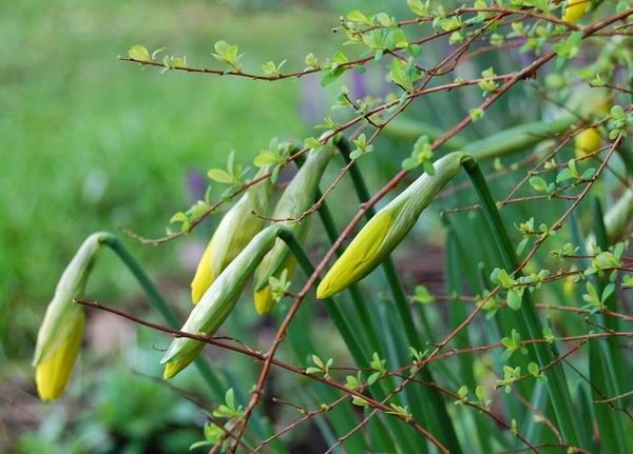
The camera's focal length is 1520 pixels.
The distance between the lens and the green bud sheath at x=64, y=321 is 68.4 centimetres.
From the lens, the thick green stem at x=526, y=309 is about 62.7 centimetres away.
The photo places the daffodil bud at x=290, y=211 at a depth of 61.5 centimetres.
The z-distance from the camera to the surface at x=364, y=247 is 56.7 centimetres.
